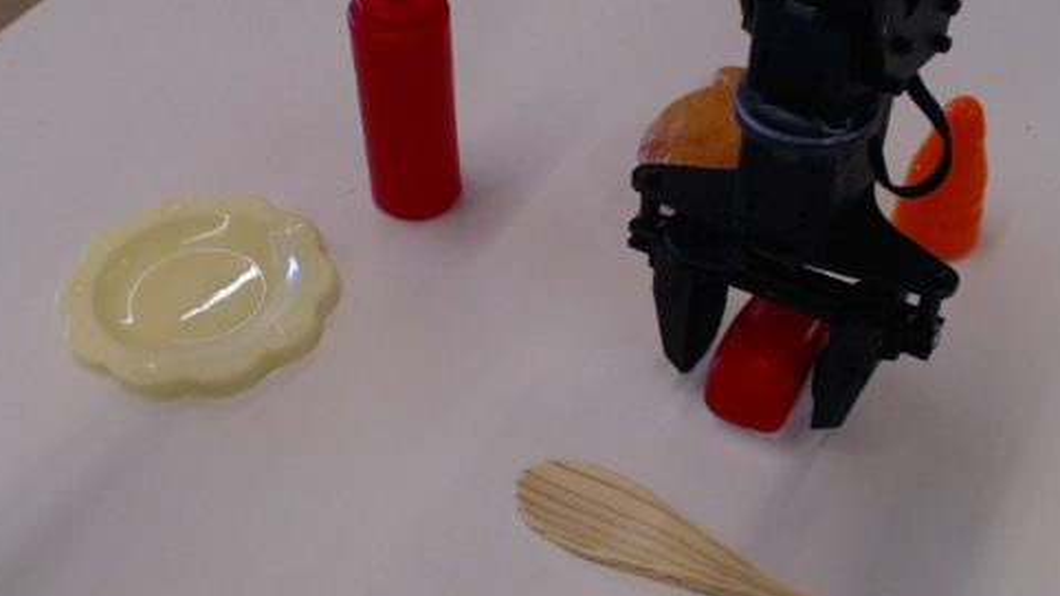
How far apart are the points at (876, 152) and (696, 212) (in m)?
0.056
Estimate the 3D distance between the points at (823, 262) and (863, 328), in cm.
2.3
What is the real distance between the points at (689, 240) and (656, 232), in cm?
1.4
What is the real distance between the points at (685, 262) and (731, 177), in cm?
3.0
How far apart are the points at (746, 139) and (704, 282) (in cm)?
6.7
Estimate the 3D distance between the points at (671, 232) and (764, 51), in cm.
8.0
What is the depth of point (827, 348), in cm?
39.9
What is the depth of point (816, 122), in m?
0.352
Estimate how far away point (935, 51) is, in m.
0.361
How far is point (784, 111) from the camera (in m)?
0.357
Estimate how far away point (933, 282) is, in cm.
37.8
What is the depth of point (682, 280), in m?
0.415
